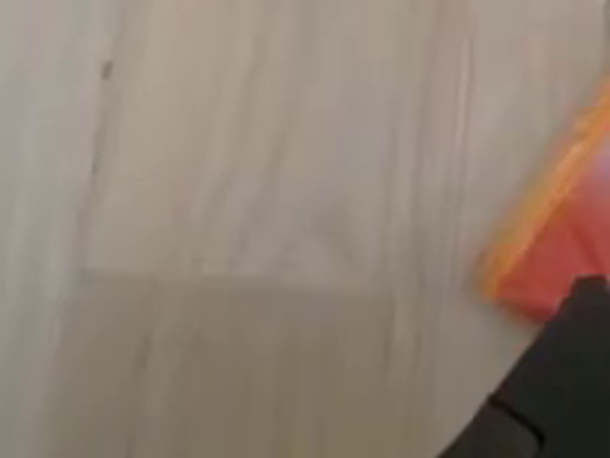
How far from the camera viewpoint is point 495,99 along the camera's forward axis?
12.7 cm

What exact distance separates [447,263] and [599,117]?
0.028 m

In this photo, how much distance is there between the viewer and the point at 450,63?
128 mm

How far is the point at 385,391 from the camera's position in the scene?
0.124 metres

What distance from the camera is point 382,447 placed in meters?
0.124

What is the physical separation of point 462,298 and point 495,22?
0.124 feet

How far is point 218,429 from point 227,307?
15mm

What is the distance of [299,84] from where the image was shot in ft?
0.428

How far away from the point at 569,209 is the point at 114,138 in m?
0.060

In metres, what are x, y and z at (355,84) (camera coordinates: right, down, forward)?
(0.007, -0.019, 0.130)

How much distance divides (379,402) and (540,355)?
4.2 centimetres

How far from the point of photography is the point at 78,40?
0.441ft

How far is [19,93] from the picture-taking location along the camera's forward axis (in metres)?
0.134

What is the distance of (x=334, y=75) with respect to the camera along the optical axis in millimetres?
130

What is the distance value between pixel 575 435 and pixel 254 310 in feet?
0.206

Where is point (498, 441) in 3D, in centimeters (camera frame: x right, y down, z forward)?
(1.4, 1.6, 7.0)

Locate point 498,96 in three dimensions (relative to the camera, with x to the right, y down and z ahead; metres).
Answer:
(0.026, -0.018, 0.127)

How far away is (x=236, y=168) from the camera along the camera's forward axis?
0.427 feet
